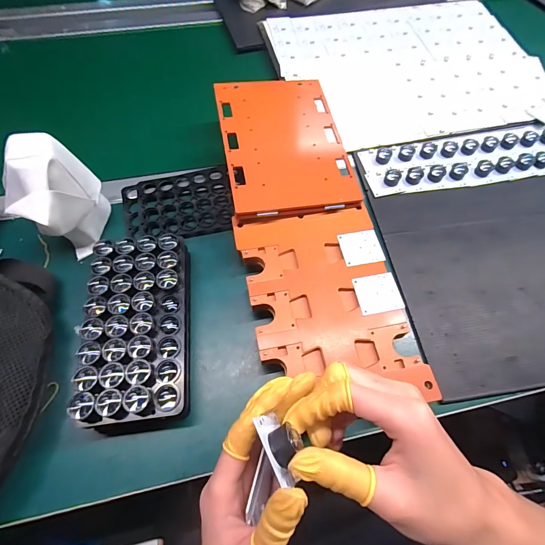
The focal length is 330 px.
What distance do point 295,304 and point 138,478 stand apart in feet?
0.76

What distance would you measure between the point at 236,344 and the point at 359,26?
2.176 feet

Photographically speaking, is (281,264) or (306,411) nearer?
(306,411)

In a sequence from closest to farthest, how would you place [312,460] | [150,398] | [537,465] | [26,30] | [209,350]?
[312,460] < [150,398] < [209,350] < [26,30] < [537,465]

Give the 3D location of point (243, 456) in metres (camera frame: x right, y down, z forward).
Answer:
(-0.019, 0.117, 0.211)

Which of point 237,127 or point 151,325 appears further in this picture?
point 237,127

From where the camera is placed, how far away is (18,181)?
1.106ft

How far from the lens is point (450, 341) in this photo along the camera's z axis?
365 mm

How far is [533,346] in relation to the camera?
366 mm

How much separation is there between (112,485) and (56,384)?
11.5 centimetres

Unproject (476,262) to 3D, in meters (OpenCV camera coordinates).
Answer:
(0.260, -0.013, 0.415)

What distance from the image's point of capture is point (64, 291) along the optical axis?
388mm

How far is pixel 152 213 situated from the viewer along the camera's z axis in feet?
1.44

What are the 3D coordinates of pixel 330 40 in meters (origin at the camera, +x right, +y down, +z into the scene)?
(0.110, -0.439, 0.620)

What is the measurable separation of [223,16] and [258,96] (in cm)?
35.2

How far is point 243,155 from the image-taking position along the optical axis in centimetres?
42.3

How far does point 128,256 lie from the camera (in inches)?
14.30

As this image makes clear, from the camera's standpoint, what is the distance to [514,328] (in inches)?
14.74

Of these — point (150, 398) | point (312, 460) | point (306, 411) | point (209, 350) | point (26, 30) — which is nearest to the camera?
point (312, 460)

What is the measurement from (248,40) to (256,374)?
1.997ft

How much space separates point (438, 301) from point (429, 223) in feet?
0.37

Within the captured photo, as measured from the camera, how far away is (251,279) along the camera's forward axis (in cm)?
37.1

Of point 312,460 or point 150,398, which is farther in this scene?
point 150,398
